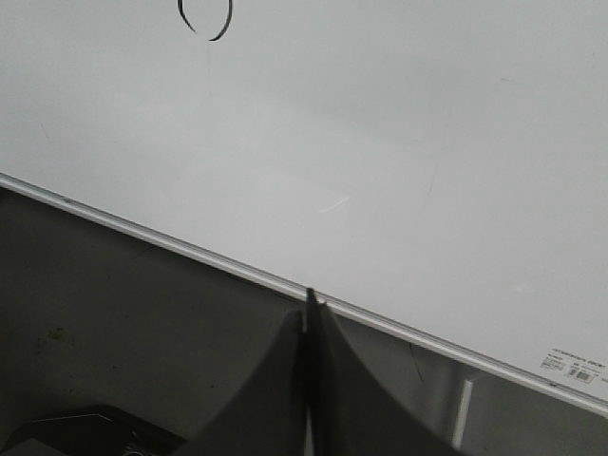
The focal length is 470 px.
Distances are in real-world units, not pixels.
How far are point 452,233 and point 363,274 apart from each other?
95 millimetres

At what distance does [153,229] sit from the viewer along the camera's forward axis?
0.502 metres

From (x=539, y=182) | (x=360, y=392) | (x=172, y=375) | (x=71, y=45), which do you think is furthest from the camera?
(x=172, y=375)

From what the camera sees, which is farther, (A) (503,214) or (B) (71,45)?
(B) (71,45)

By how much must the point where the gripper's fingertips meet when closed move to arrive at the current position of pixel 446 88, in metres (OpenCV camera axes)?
(0.104, -0.127, 0.230)

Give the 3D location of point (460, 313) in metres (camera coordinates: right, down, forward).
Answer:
(0.149, 0.091, 0.441)

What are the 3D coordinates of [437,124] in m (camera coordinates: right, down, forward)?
(0.105, -0.071, 0.362)

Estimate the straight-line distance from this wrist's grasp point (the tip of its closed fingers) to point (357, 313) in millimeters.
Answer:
370

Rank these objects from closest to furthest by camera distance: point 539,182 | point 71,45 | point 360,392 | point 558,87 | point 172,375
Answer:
1. point 360,392
2. point 558,87
3. point 539,182
4. point 71,45
5. point 172,375

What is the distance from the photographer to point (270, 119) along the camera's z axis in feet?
1.315

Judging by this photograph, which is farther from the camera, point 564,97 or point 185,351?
point 185,351

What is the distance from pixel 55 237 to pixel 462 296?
1.144m

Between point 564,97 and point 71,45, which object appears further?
point 71,45

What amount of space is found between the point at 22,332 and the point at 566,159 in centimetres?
123.4

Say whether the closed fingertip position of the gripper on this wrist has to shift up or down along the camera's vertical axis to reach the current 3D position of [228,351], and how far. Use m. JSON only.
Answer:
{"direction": "down", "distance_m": 0.295}

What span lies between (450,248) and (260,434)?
0.371 metres

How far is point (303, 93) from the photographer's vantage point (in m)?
0.381

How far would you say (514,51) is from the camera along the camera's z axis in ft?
1.057

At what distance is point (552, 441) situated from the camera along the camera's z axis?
1068 millimetres

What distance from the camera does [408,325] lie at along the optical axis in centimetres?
46.6

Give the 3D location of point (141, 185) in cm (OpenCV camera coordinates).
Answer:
(-16.3, -3.2, 47.8)

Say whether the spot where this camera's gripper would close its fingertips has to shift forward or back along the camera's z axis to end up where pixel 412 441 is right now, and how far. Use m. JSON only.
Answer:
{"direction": "back", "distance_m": 0.054}

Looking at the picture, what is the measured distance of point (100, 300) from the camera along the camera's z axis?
118.9 centimetres

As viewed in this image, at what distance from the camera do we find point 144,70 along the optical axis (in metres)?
0.413

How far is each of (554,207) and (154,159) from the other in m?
0.354

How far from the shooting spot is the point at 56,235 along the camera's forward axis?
49.33 inches
